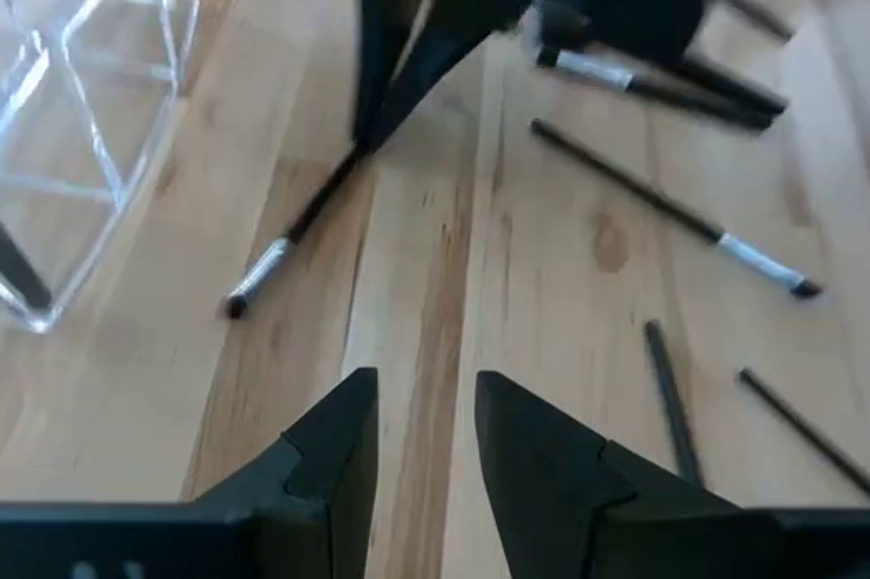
Suppose the robot wants the silver ferrule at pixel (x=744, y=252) to leave its view as fast as possible. Should it rotate the camera left or right?
Left
Is there more horizontal room between the silver ferrule and the right edge of the photo than between it and the left edge?
No
